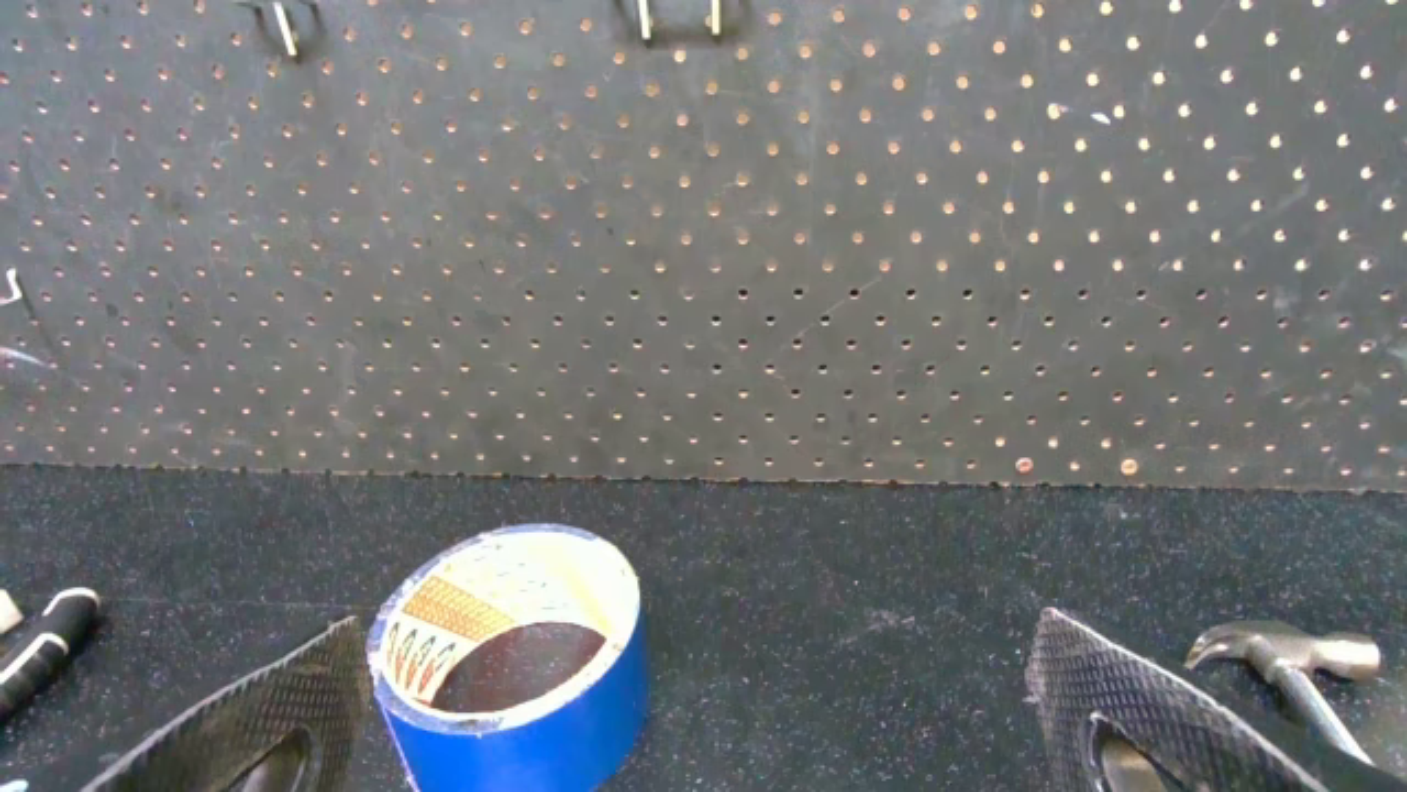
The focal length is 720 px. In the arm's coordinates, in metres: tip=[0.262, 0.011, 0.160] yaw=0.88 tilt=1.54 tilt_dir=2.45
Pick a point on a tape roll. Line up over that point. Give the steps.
Tape roll: pixel (506, 645)
Where the gripper would land: below the image
Error right in the image ≈ -0.086 m
Error up in the image ≈ 0.134 m
Image right, in the arm's axes = (cos(yaw), sin(yaw)) = (cos(0.88), sin(0.88)) = (0.637, 0.771)
Image up, in the arm's axes = (-sin(yaw), cos(yaw)) = (-0.771, 0.637)
Move = error right × image right + error up × image up = -0.086 × (0.637, 0.771) + 0.134 × (-0.771, 0.637) = (-0.158, 0.019) m
Goal = tip + move = (0.262, 0.011) + (-0.158, 0.019) = (0.104, 0.030) m
Distance to move = √((-0.158)² + 0.019²) = 0.159 m
Lined up before the move (within 0.02 m)? 0.159 ≥ 0.02, so no
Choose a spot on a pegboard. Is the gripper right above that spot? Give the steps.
Pegboard: pixel (867, 240)
Where the gripper would land: below the image
Error right in the image ≈ 0.071 m
Error up in the image ≈ 0.249 m
Image right, in the arm's axes = (cos(yaw), sin(yaw)) = (cos(0.88), sin(0.88)) = (0.637, 0.771)
Image up, in the arm's axes = (-sin(yaw), cos(yaw)) = (-0.771, 0.637)
Move = error right × image right + error up × image up = 0.071 × (0.637, 0.771) + 0.249 × (-0.771, 0.637) = (-0.147, 0.213) m
Goal = tip + move = (0.262, 0.011) + (-0.147, 0.213) = (0.115, 0.224) m
Distance to move = √((-0.147)² + 0.213²) = 0.259 m
Lined up (within 0.02 m)? 0.259 ≥ 0.02, so no
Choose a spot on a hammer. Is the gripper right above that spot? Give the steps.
Hammer: pixel (1278, 647)
Where the gripper would land: below the image
Error right in the image ≈ 0.207 m
Error up in the image ≈ 0.115 m
Image right, in the arm's axes = (cos(yaw), sin(yaw)) = (cos(0.88), sin(0.88)) = (0.637, 0.771)
Image up, in the arm's axes = (-sin(yaw), cos(yaw)) = (-0.771, 0.637)
Move = error right × image right + error up × image up = 0.207 × (0.637, 0.771) + 0.115 × (-0.771, 0.637) = (0.043, 0.233) m
Goal = tip + move = (0.262, 0.011) + (0.043, 0.233) = (0.305, 0.244) m
Distance to move = √(0.043² + 0.233²) = 0.237 m
Lined up (within 0.02 m)? 0.237 ≥ 0.02, so no
